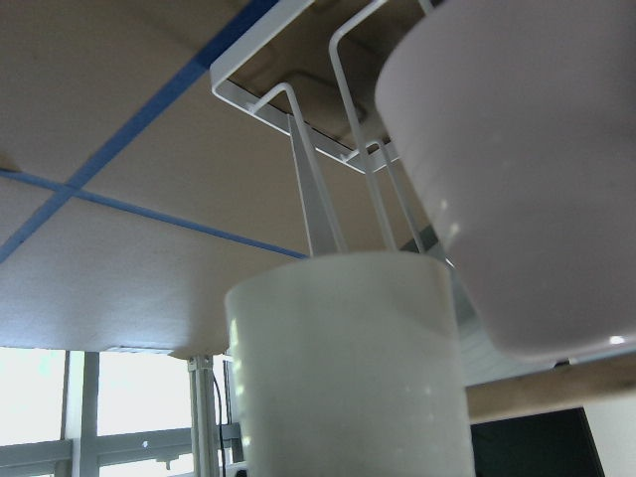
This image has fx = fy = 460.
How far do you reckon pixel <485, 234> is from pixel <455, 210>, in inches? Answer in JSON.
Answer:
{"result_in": 0.4}
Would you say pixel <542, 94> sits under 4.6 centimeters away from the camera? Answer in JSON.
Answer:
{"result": false}
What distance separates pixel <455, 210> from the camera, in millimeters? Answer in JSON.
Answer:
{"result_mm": 108}
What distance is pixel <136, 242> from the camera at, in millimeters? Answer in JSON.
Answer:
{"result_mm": 379}
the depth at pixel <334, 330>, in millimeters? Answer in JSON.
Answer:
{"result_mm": 101}
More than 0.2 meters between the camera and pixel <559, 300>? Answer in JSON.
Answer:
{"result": false}
